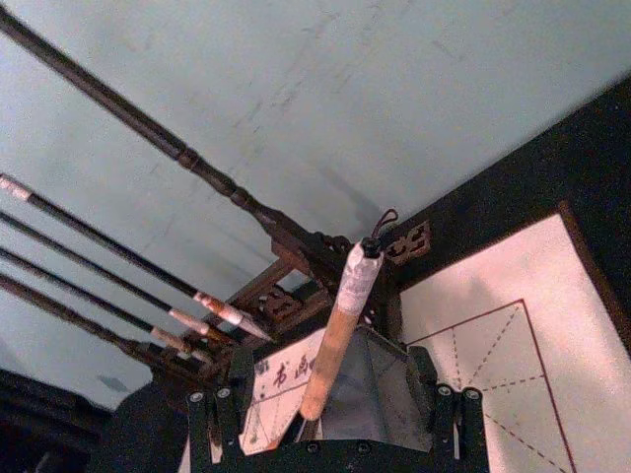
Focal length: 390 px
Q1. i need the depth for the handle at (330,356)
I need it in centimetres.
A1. 19.6

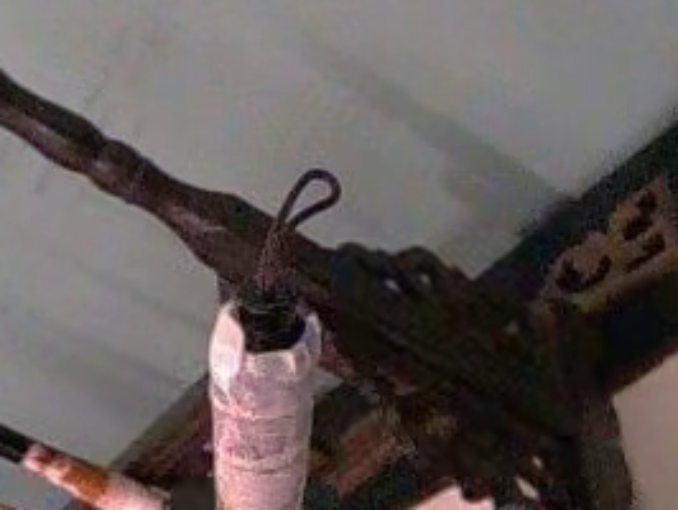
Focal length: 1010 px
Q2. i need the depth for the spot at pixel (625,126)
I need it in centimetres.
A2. 36.2

